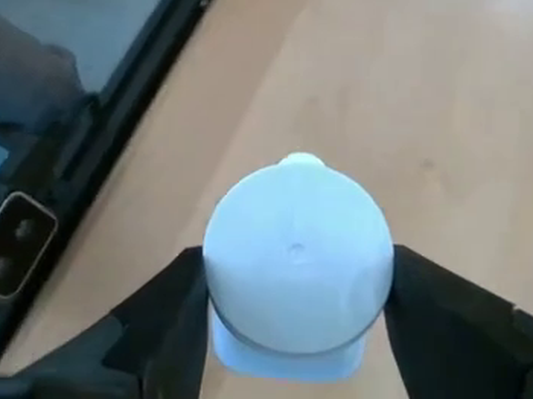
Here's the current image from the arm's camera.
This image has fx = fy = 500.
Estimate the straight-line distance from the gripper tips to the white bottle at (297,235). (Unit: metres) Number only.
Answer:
0.01
